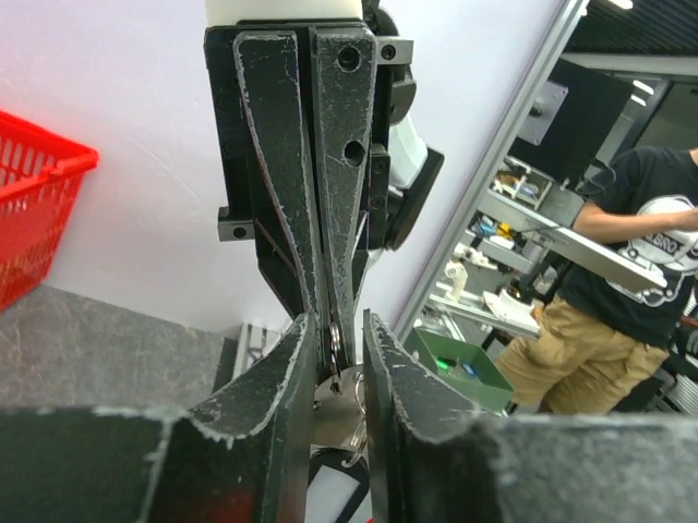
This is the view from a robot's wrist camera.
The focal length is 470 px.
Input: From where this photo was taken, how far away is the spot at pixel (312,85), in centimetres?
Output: 16.7 centimetres
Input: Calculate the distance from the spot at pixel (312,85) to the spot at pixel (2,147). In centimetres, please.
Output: 77.4 centimetres
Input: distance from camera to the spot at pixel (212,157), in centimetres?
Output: 77.6 centimetres
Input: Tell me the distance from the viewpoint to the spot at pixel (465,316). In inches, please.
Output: 56.2 inches
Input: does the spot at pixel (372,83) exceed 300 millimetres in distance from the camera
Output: No
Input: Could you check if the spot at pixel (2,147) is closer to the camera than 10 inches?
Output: No
